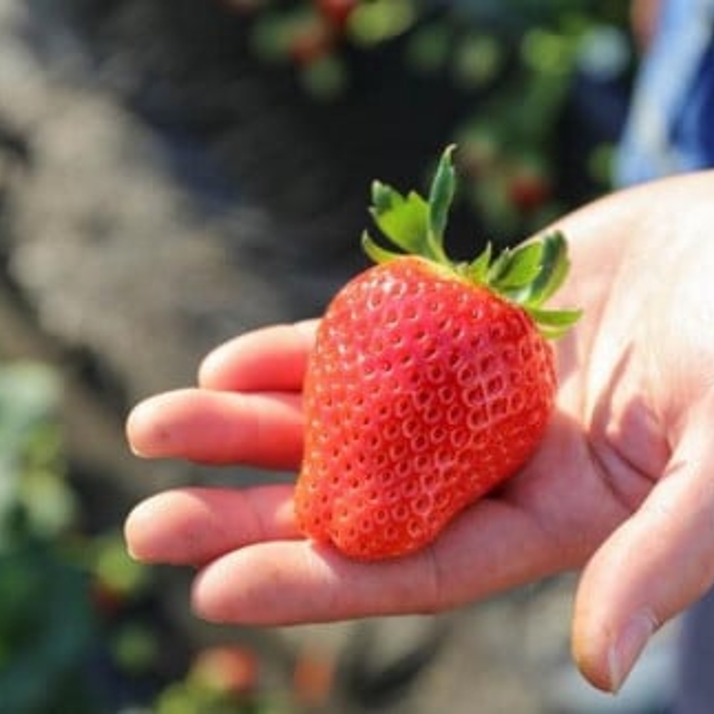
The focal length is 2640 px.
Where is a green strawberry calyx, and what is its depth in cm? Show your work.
Position in the image: (487, 268)
Endpoints: (372, 195), (580, 310)
Apparent size = sqrt((580 - 372)**2 + (310 - 195)**2) = 238 px
Physical size ~ 4.6 cm
Depth = focal length * physical size / apparent size = 2640 * 4.6 / 238 = 51.0 cm
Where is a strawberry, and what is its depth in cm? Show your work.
Position in the image: (423, 381)
Endpoints: (357, 558), (449, 147)
Apparent size = sqrt((449 - 357)**2 + (558 - 147)**2) = 421 px
Physical size ~ 7.9 cm
Depth = focal length * physical size / apparent size = 2640 * 7.9 / 421 = 49.5 cm
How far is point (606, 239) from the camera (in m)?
0.547
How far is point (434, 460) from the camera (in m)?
0.493
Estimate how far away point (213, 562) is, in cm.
48.9
